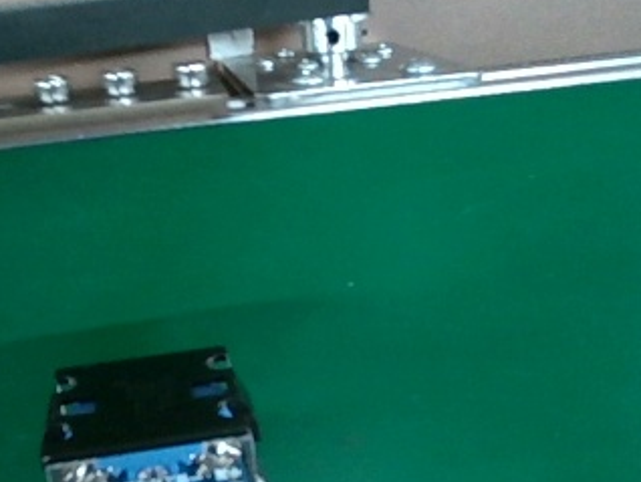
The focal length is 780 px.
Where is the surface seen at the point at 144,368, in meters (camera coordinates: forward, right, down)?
(0.147, -0.034, 0.024)

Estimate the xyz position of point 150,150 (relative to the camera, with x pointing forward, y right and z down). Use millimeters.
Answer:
(156, -35, -18)

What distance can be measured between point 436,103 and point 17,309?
0.099 m

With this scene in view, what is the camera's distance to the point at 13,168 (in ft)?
0.494

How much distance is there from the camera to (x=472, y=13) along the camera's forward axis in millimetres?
237

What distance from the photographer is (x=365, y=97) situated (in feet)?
0.547

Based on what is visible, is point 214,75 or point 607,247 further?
point 607,247

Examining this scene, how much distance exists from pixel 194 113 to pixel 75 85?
0.030 metres

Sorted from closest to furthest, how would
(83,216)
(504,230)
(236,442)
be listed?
1. (236,442)
2. (83,216)
3. (504,230)

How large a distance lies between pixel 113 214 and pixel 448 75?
76mm

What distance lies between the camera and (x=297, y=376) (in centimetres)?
18.3

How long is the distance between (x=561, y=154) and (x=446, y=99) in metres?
0.030

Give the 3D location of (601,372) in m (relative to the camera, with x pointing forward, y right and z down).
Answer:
(0.203, 0.069, 0.032)

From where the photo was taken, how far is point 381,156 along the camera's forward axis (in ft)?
0.556

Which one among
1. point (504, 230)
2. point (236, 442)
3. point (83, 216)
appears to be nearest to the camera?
point (236, 442)

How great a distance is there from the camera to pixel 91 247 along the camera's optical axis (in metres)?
0.160

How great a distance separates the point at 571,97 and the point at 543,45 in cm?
7.7

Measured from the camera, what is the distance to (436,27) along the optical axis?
0.773ft

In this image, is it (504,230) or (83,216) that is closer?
(83,216)

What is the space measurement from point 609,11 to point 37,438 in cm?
20.5

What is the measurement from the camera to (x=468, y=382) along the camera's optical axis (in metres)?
0.195

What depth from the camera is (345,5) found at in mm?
190

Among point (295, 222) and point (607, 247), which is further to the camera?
point (607, 247)
